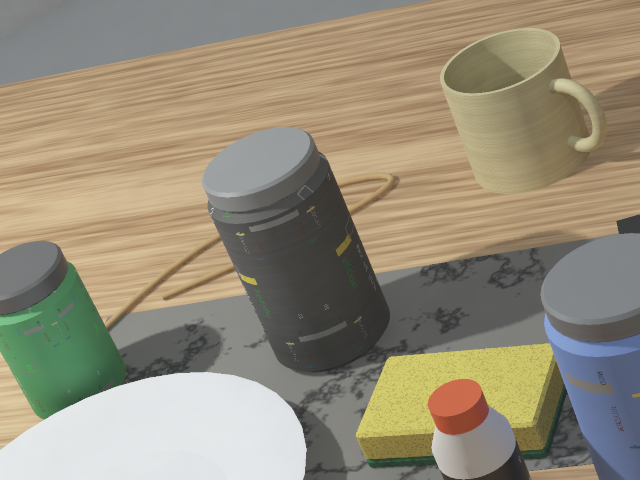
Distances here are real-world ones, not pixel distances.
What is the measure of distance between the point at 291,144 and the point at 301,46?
48.7cm

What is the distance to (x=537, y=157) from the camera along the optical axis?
125.0cm

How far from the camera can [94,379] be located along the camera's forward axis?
1.213 m

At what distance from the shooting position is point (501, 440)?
3.091ft

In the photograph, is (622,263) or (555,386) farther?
(555,386)

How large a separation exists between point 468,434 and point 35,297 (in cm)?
36.2

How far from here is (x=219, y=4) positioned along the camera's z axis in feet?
13.168

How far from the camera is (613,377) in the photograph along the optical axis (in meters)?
0.891

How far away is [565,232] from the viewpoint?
1206 millimetres

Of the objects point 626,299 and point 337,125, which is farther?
point 337,125

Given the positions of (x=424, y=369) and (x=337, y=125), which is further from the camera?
(x=337, y=125)

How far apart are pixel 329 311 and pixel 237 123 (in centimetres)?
41.1

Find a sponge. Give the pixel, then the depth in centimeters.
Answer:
(502, 380), 105.1 centimeters

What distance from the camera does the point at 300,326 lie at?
1145 mm

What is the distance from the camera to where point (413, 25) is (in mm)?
1554

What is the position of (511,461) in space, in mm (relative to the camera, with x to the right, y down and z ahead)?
(102, 118, 948)

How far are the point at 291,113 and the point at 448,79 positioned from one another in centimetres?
24.7

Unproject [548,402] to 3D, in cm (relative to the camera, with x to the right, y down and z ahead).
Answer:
(13.2, 9.4, 103.2)
